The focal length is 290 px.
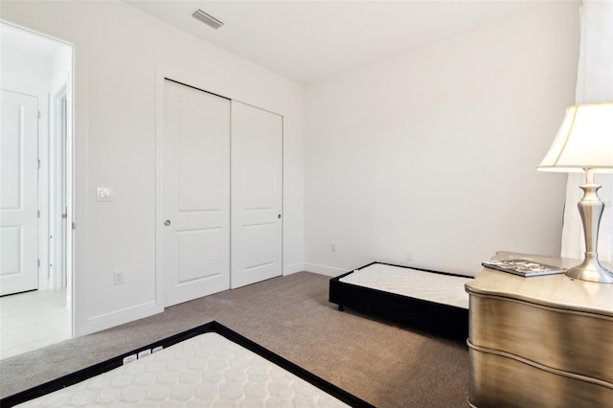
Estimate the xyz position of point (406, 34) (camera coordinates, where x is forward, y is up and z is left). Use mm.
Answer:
(2910, 1716, -1010)

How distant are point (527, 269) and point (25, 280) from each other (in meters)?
4.68

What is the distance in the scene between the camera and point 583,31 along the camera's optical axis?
7.11 feet

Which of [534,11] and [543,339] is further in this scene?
[534,11]

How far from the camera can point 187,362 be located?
114 centimetres

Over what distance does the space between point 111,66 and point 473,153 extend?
3.38m

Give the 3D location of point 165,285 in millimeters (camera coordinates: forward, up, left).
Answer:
(2814, -799, 1379)

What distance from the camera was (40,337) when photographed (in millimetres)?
2234

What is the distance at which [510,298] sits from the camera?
3.59 ft

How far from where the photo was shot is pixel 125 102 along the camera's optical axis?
8.14ft

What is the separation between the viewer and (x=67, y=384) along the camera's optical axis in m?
1.02

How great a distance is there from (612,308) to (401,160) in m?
2.55

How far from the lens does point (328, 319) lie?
2574mm

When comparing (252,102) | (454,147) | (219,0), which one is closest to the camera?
(219,0)

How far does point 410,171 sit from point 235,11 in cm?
237

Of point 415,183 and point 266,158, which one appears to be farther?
point 266,158

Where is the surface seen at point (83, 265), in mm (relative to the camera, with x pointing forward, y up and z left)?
(2252, -482, 1739)

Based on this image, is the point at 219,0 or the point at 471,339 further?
the point at 219,0

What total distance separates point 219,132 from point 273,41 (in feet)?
3.72

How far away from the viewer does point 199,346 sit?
1.27 m

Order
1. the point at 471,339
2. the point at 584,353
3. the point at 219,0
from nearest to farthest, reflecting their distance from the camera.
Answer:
the point at 584,353, the point at 471,339, the point at 219,0

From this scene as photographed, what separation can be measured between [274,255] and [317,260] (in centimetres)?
64

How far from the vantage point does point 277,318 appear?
2592mm
